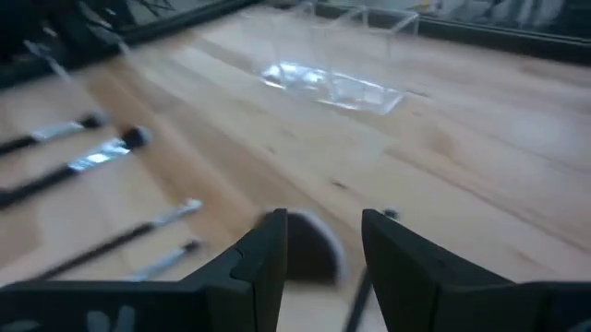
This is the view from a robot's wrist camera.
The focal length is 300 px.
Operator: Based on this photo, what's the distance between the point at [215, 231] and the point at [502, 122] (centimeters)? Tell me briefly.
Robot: The point at [215, 231] and the point at [502, 122] are 25 cm apart.
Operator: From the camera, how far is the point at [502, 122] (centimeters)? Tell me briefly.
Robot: The point at [502, 122] is at a depth of 26 cm.
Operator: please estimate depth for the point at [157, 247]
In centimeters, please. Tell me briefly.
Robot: From the lens, the point at [157, 247] is about 20 cm away.
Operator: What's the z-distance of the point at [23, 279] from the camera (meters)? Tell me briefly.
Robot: In camera coordinates, the point at [23, 279] has a depth of 0.19 m.
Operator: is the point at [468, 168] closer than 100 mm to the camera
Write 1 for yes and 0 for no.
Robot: 0
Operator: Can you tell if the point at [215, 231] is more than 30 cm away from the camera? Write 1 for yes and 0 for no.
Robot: 0
